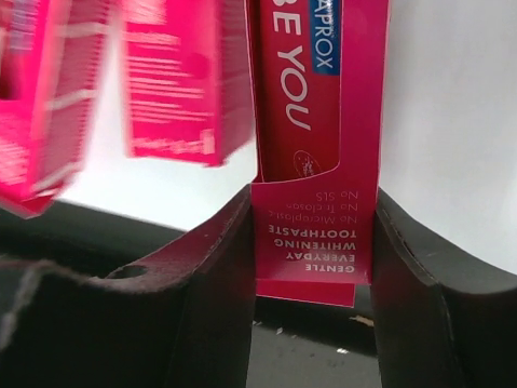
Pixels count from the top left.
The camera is 17 centimeters above the table.
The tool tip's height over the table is 3 centimeters.
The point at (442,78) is 0 centimeters above the table.
